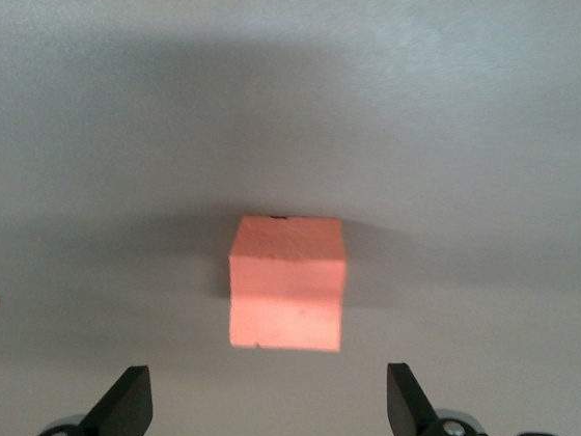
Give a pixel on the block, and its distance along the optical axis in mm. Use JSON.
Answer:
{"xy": [285, 282], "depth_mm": 225}

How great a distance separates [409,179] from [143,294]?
0.21 m

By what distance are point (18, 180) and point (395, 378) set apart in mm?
276

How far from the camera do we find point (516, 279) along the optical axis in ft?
0.90

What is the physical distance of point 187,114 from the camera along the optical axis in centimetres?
25.1

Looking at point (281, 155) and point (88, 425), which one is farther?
point (281, 155)

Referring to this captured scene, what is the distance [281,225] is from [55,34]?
0.18 metres

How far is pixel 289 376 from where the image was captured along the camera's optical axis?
32.0cm

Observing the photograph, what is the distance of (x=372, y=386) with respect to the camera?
317mm

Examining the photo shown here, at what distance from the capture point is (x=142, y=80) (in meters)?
0.24

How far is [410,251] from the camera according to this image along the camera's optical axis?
0.27m

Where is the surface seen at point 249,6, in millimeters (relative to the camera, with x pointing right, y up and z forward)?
(-23, 118, 226)

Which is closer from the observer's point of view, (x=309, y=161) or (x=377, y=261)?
(x=309, y=161)

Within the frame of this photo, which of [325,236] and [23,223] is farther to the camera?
[23,223]

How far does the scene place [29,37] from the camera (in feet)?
0.79

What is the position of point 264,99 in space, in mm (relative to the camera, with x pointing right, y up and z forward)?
(-16, 72, 244)

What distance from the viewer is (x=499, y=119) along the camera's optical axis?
23.7cm

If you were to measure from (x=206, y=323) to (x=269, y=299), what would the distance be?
3.91 inches
